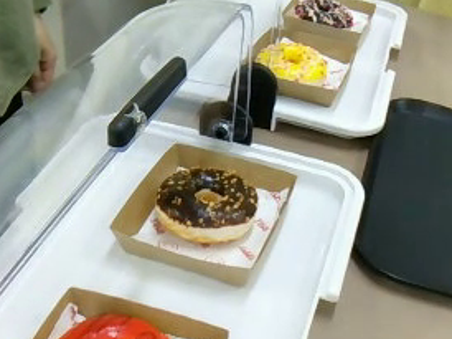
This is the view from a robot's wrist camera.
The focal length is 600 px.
How wide should I open the fingers to get around the chocolate donut at (205,205)?
Answer:
9.4 centimeters
